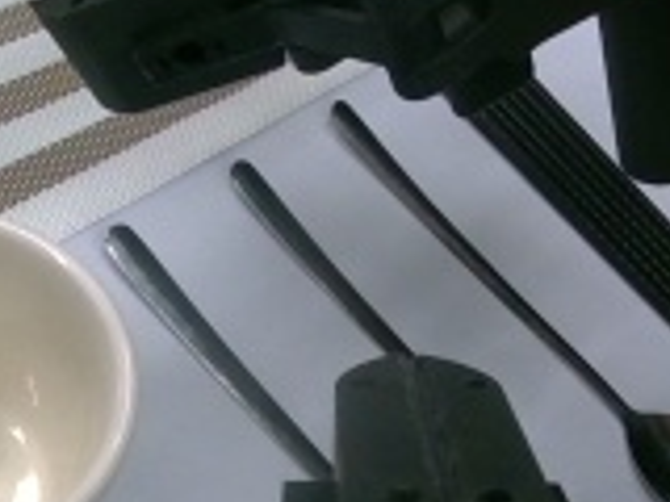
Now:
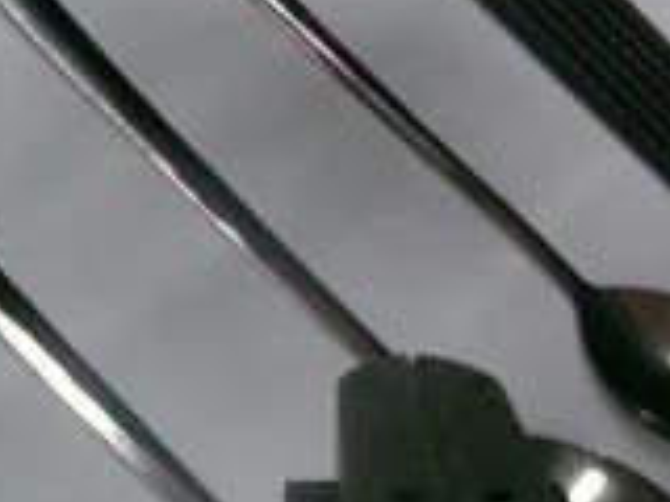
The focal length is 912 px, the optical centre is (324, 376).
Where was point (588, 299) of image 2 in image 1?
[632, 420]
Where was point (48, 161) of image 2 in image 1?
[288, 319]
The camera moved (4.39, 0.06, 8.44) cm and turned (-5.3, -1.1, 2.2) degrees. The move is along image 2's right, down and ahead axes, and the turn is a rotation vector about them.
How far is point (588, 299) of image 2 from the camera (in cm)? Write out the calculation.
Same point in image 1: (632, 420)
Lens distortion: small
Corrected for the turn = (632, 420) rotated by (5.3, 1.1, -2.2) degrees = (652, 323)
Disparity in x = 652 - 588 = 64 px
Pixels from centre = 652 - 324 = 328 px
Depth = (focal length * move right - pixels from centre * move ahead) / disparity = (912 * 4.39 - 328 * 8.44) / 64 = (4003.68 - 2768.32) / 64 = 1235.36 / 64 = 19.3 cm
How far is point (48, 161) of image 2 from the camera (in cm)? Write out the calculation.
Same point in image 1: (288, 319)
Lens distortion: small
Corrected for the turn = (288, 319) rotated by (5.3, 1.1, -2.2) degrees = (301, 235)
Disparity in x = 301 - 48 = 253 px
Pixels from centre = 301 - 324 = -23 px
Depth = (focal length * move right - pixels from centre * move ahead) / disparity = (912 * 4.39 - (-23) * 8.44) / 253 = (4003.68 - (-194.12)) / 253 = 4197.8 / 253 = 16.6 cm
